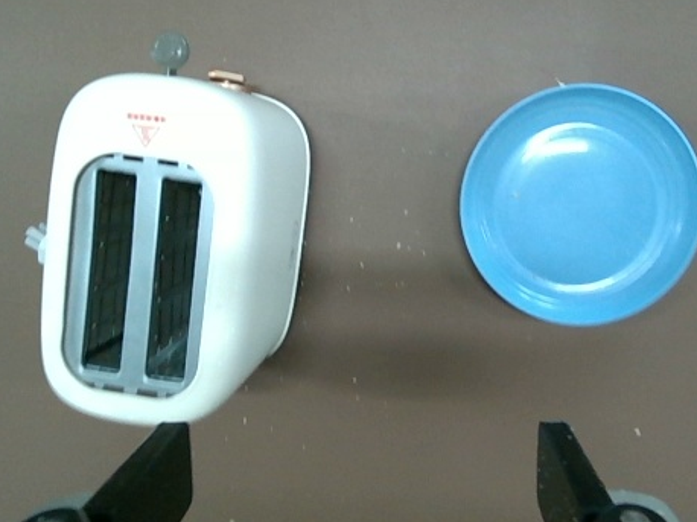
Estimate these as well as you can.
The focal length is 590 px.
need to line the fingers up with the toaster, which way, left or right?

Left

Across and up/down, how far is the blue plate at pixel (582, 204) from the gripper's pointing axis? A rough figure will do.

Right: 16 centimeters and up: 4 centimeters

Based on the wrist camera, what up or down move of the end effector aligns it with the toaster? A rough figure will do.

Up: 2 centimeters

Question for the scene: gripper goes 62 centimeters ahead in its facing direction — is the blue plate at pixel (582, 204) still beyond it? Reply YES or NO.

NO

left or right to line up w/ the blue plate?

Right

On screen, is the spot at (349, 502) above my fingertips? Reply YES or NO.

NO

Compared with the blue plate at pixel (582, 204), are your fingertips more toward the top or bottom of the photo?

Bottom

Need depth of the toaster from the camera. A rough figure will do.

38 centimeters

